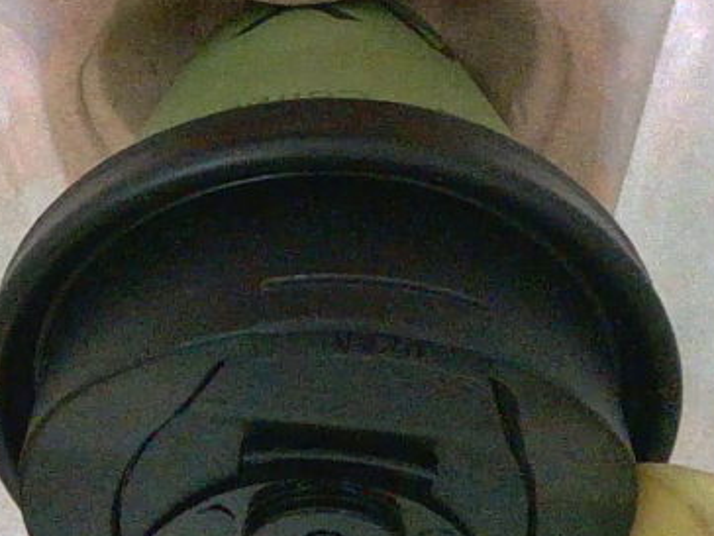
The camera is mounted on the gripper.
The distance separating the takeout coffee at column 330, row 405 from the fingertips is 0.022 m.
